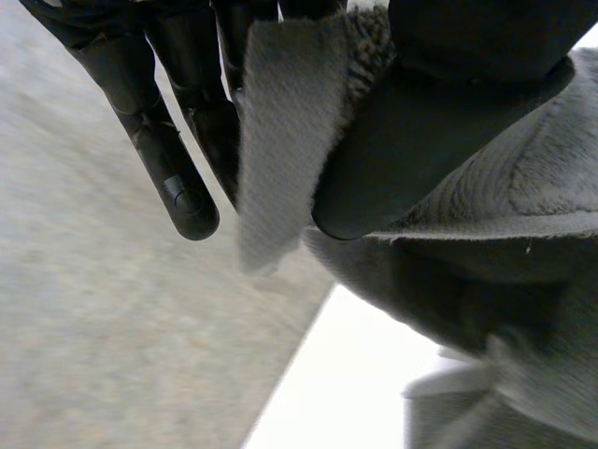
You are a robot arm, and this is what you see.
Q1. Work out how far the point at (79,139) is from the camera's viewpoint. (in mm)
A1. 554 millimeters.

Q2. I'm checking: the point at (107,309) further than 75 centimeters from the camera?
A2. No.

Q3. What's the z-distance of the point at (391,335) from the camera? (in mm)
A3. 441 millimeters.

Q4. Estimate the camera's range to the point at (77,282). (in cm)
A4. 51.3 centimeters.

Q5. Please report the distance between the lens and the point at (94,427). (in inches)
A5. 19.1 inches.

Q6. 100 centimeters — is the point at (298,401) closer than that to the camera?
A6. Yes.

